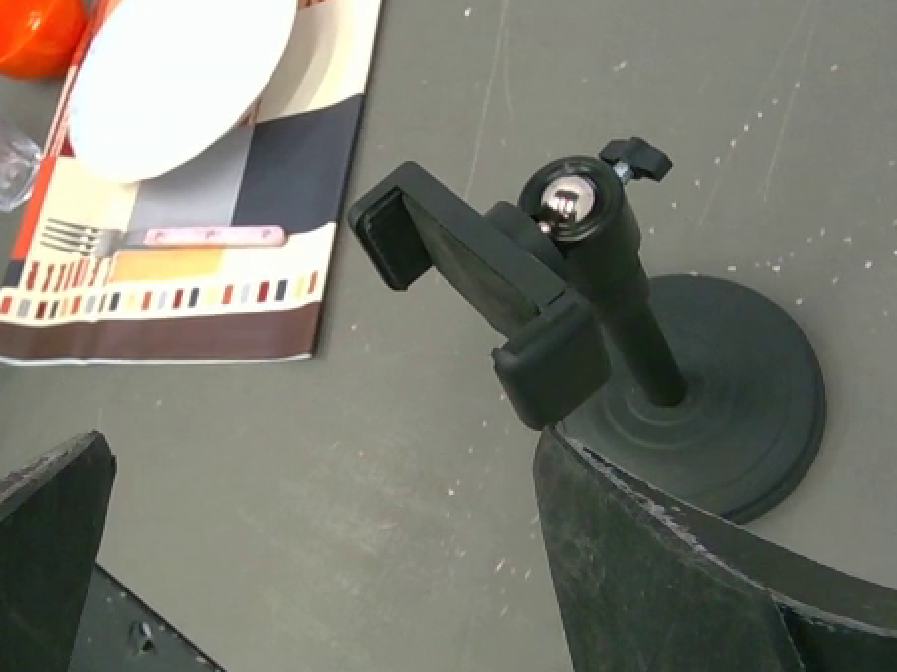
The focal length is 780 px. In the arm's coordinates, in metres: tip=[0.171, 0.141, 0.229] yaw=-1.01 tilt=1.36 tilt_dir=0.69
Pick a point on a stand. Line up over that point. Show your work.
Stand: at (703, 404)
Going straight down, the gripper lands at: (596, 596)
Gap right in the image ≈ 0.057 m
Gap up in the image ≈ 0.068 m
Image right, in the arm's axes = (cos(yaw), sin(yaw)) = (cos(-1.01), sin(-1.01)) = (0.532, -0.847)
Image up, in the arm's axes = (-sin(yaw), cos(yaw)) = (0.847, 0.532)
Move = gap right × image right + gap up × image up = 0.057 × (0.532, -0.847) + 0.068 × (0.847, 0.532) = (0.088, -0.012) m
Target = tip + move = (0.171, 0.141) + (0.088, -0.012) = (0.259, 0.129) m
Length of the move = √(0.088² + (-0.012)²) = 0.089 m
Already lined up (within 0.02 m)? 0.089 ≥ 0.02, so no
